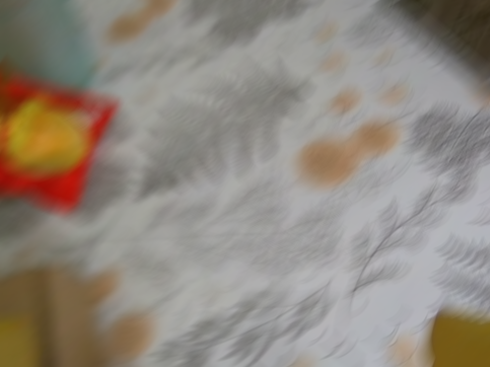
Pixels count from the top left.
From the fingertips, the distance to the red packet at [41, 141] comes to 251 mm.
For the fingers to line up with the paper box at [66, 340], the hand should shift 83 mm left.
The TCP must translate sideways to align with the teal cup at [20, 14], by 137 mm left.
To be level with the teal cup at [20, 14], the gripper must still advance 218 mm.
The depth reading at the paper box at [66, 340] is 204 mm.
